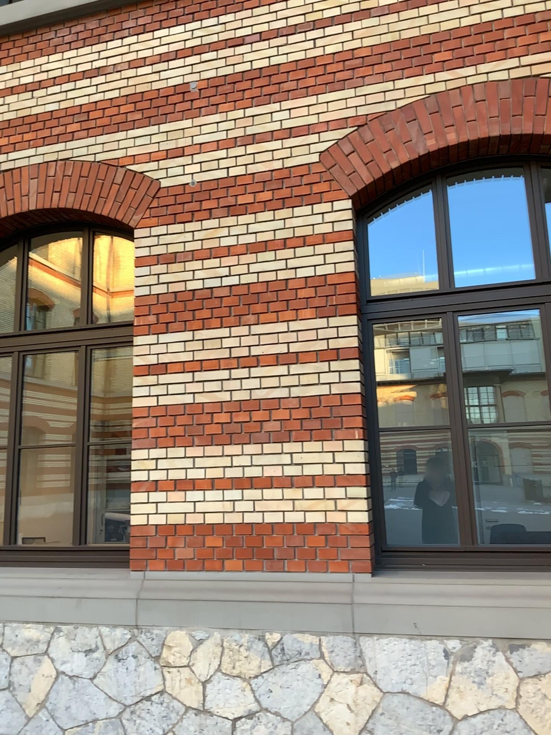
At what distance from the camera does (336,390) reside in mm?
3799

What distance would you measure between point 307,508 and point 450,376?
1224 millimetres

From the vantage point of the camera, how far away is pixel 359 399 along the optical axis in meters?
3.76

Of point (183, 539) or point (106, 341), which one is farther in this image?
point (106, 341)

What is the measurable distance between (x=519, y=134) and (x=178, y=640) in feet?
12.2

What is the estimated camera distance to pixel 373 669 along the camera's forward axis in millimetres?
3359

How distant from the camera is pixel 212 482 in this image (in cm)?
389

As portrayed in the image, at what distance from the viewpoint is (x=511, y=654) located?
3.19 m

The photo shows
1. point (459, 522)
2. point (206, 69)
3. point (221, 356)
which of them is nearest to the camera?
point (459, 522)

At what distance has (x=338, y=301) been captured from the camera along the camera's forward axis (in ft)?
12.7

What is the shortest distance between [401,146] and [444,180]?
397 millimetres

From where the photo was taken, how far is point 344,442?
3.72m

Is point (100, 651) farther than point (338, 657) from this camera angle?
Yes

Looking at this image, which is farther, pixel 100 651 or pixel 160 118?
pixel 160 118

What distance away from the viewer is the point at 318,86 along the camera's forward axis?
4.18m

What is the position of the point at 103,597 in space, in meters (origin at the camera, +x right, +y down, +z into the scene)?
(-1.08, 1.50, 3.86)

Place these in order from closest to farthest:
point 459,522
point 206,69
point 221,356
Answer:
1. point 459,522
2. point 221,356
3. point 206,69

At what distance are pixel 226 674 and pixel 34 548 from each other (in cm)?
178

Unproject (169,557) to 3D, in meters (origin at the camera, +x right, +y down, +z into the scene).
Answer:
(-0.67, 1.26, 3.89)

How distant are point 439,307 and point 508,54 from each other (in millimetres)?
1648

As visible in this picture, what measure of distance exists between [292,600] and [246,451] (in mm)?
925

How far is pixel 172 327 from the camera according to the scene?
4.15 m

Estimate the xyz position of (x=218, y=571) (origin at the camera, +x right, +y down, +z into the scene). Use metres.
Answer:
(-0.35, 1.30, 3.76)
